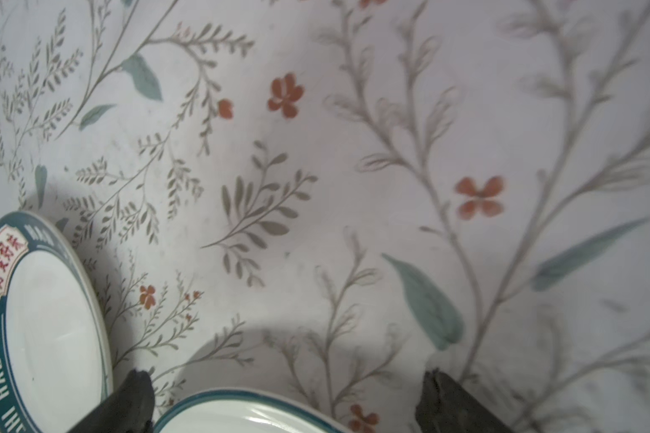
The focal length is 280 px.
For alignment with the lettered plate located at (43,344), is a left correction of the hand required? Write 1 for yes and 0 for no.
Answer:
1
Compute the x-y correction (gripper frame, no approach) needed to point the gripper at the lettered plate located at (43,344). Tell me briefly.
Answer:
It's 18.8 cm left and 8.4 cm down.
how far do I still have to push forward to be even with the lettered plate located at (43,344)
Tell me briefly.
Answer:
9.6 cm.
